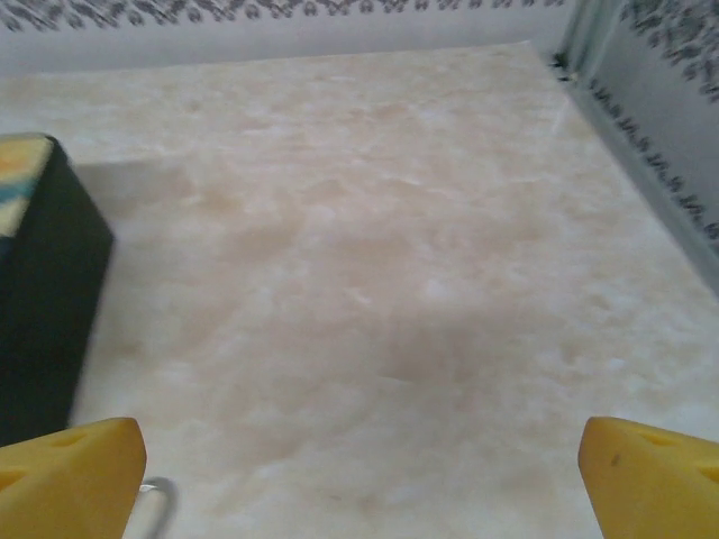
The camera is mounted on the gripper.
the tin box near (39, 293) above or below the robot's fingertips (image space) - above
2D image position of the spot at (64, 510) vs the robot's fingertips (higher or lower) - lower
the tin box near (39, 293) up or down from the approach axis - down
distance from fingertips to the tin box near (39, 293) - 0.22 m
